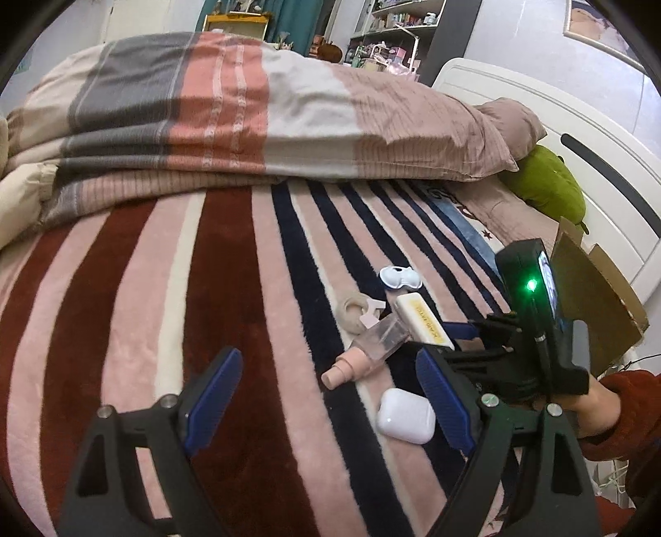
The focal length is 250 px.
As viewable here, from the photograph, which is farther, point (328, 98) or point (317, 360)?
point (328, 98)

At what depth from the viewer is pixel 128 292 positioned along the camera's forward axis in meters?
0.190

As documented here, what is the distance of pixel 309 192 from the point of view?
16.83 inches

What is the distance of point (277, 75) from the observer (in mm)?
343

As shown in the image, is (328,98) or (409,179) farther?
(409,179)

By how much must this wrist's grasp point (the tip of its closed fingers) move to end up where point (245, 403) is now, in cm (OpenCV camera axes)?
(-6.1, 5.6, 3.1)

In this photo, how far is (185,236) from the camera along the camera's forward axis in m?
0.266

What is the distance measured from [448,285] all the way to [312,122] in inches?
13.27

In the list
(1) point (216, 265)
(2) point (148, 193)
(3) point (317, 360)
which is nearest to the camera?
(3) point (317, 360)

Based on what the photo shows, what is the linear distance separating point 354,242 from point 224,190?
0.220 m

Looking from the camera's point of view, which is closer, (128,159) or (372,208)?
(128,159)

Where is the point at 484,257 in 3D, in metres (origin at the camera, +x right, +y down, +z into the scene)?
(0.301, -0.042, 0.426)

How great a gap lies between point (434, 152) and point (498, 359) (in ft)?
1.511

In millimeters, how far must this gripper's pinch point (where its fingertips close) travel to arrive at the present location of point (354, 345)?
80

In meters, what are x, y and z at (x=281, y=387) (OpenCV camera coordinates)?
(-0.037, 0.083, 0.180)

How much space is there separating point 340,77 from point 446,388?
573 millimetres

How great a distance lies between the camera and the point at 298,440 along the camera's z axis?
0.153 meters

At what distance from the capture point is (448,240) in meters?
0.430

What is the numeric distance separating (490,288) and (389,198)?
0.270 m

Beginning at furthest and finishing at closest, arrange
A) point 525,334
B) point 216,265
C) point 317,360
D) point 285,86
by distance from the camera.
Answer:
point 285,86 → point 216,265 → point 317,360 → point 525,334

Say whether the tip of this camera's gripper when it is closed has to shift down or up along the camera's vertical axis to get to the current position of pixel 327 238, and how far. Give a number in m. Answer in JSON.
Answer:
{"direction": "up", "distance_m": 0.089}

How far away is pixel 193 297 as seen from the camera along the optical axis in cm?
21.3

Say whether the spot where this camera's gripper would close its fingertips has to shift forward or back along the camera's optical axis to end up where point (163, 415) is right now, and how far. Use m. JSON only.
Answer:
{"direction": "back", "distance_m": 0.069}

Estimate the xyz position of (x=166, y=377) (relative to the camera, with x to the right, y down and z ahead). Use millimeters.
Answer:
(-125, 75, 154)

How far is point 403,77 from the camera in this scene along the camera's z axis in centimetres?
47.8

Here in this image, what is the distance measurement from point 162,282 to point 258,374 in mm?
135

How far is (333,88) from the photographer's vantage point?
382 millimetres
